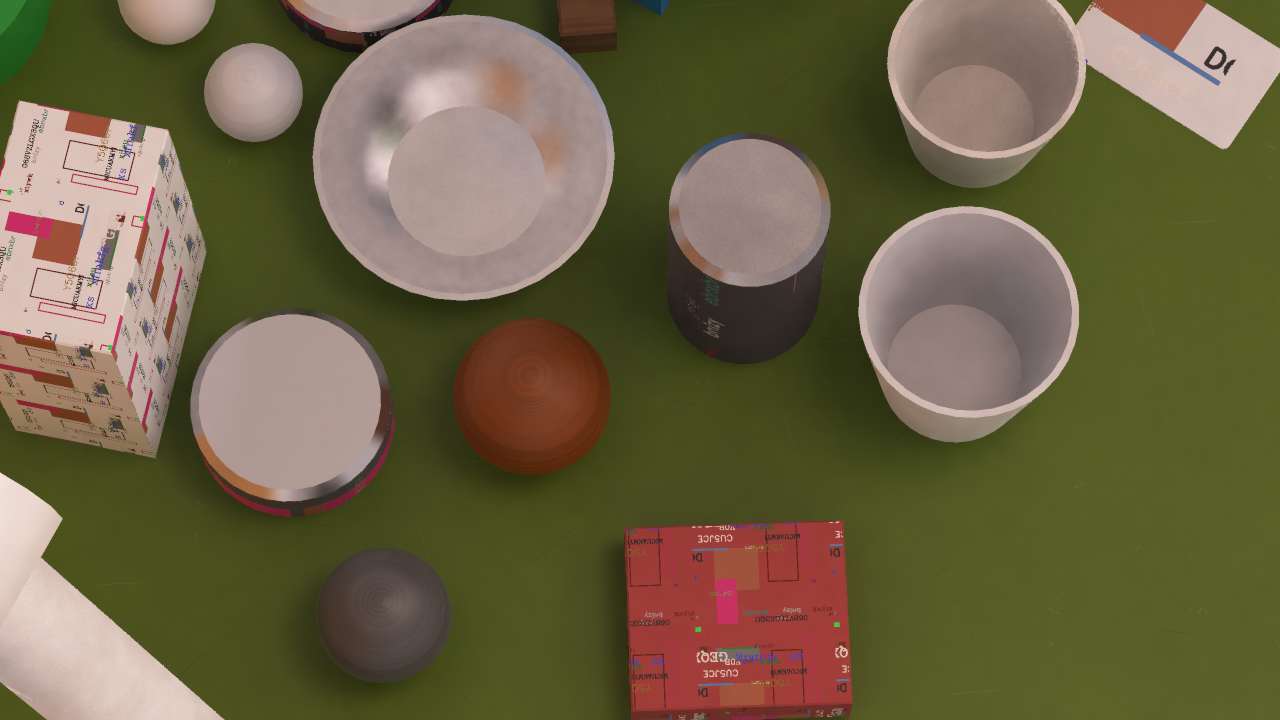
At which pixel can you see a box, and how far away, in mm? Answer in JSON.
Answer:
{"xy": [738, 621], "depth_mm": 1802}

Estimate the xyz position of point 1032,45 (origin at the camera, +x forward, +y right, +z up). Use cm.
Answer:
(186.1, 16.9, 13.6)

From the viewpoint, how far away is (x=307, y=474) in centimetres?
181.2

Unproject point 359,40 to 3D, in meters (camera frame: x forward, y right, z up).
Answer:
(1.881, -0.122, 0.139)

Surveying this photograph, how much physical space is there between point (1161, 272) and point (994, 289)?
0.082 meters

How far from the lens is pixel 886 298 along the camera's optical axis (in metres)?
1.819

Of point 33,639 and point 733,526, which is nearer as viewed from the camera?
point 33,639

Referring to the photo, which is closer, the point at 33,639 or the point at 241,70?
the point at 33,639

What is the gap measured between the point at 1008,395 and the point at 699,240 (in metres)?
0.182

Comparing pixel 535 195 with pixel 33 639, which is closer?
pixel 33 639

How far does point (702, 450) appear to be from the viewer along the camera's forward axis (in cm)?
185.2

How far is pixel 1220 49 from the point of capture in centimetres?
190.2

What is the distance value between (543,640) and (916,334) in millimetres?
209

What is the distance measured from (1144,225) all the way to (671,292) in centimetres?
21.4

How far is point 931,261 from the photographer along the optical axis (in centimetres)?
182.3

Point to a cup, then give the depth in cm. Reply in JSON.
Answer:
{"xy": [984, 83], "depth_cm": 189.4}

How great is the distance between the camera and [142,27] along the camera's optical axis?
1874 millimetres

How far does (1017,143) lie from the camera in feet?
6.188

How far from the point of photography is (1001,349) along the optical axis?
1860mm
